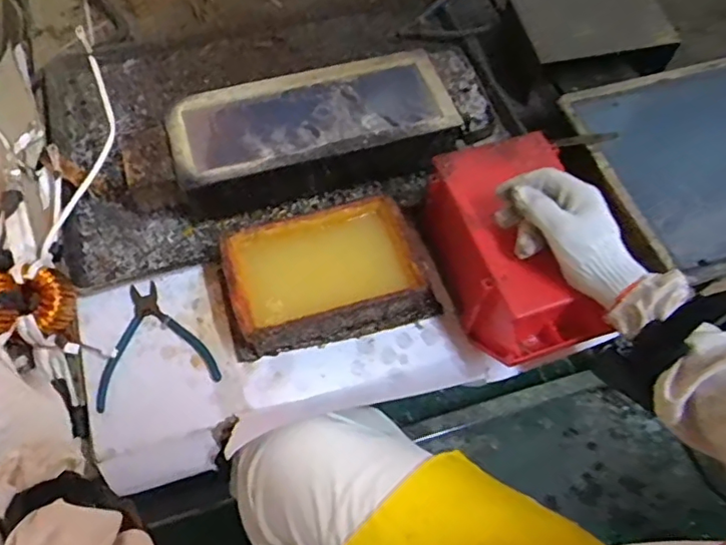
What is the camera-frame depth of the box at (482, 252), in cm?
62.3
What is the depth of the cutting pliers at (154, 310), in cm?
62.7
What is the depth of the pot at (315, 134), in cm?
72.1
